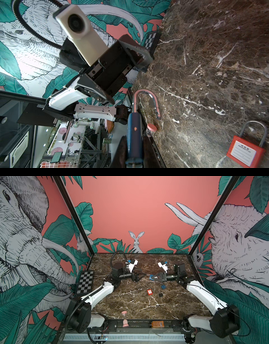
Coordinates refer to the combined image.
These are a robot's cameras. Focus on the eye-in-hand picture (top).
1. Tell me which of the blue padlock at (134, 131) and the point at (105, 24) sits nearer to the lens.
the blue padlock at (134, 131)
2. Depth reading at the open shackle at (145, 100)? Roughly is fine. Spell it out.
fifty-six centimetres
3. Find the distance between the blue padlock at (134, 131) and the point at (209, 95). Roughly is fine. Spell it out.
twenty-nine centimetres
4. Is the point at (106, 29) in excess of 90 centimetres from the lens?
no
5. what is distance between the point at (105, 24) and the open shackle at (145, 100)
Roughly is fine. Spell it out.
fifty-one centimetres
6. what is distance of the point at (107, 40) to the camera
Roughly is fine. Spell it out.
sixty-three centimetres
